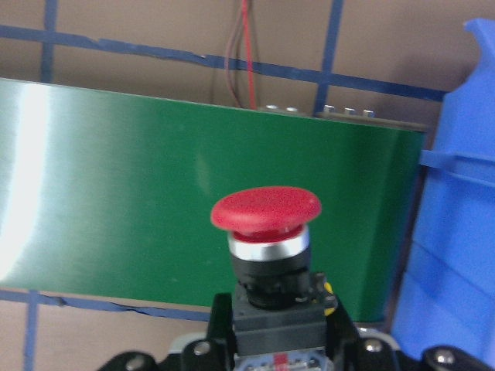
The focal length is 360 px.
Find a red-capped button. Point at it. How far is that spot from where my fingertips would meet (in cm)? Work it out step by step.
Where the fingertips would meet: at (275, 315), depth ≈ 16.0 cm
Red-capped button: at (268, 214), depth ≈ 12.9 cm
Ahead = object depth − fingertip depth = 12.9 − 16.0 = -3.1 cm
Right of the fingertips ≈ -0.5 cm
Down from the fingertips ≈ -4.7 cm
Distance = √(ahead² + right² + down²) = √((-3.1)² + (-0.5)² + (-4.7)²) = 5.7 cm
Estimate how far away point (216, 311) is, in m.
0.14
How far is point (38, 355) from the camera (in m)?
0.35
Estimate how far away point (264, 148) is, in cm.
25.3
